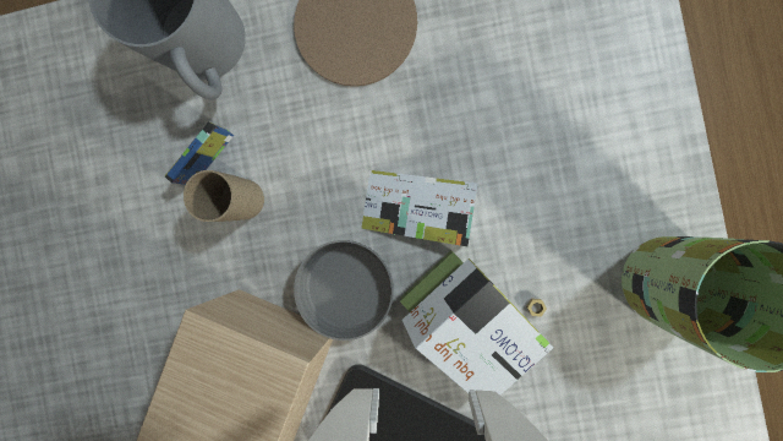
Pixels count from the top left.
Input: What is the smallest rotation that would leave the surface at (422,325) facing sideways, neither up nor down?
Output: 26°
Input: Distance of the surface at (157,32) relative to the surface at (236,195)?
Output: 6.6 inches
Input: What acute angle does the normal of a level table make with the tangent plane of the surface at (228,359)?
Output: 90°
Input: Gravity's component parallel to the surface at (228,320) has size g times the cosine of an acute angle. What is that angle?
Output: 0°
